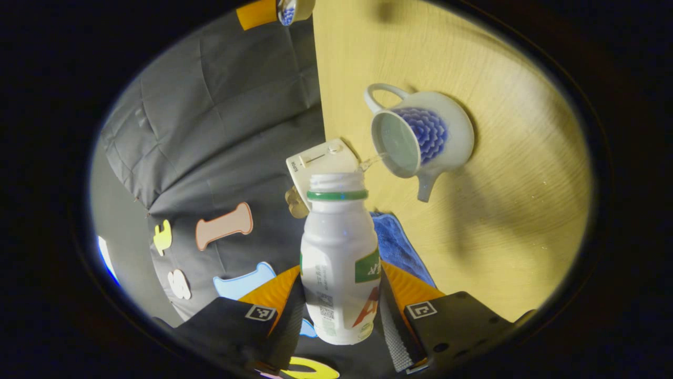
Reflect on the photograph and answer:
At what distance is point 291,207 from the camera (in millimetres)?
454

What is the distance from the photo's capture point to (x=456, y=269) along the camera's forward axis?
20.8cm

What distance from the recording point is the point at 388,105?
197 millimetres

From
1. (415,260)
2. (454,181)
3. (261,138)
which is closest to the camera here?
(454,181)

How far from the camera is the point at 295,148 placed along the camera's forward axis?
646mm

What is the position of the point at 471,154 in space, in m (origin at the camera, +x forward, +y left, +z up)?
(0.119, -0.130, 0.041)

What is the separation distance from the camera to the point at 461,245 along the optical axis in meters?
0.18

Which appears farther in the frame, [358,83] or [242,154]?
[242,154]

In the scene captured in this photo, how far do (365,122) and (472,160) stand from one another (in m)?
0.21

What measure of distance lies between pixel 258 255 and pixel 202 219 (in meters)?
0.35

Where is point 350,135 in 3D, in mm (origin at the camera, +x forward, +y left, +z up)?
(371, -34, 151)

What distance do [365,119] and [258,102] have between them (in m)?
0.43

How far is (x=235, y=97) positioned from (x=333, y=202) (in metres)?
0.62

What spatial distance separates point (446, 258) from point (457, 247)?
0.176 feet

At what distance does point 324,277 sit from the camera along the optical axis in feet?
0.30

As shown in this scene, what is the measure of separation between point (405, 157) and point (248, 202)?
60.7 cm

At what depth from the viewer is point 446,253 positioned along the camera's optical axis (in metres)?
0.23

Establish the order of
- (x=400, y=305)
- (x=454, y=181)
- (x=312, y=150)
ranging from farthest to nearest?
(x=312, y=150)
(x=454, y=181)
(x=400, y=305)

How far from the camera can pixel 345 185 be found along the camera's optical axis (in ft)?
0.32

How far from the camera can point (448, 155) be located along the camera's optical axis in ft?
0.36

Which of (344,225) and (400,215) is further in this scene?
(400,215)

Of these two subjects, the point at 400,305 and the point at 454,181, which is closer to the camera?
the point at 400,305

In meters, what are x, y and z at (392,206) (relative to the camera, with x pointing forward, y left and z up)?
(0.364, -0.127, -0.038)
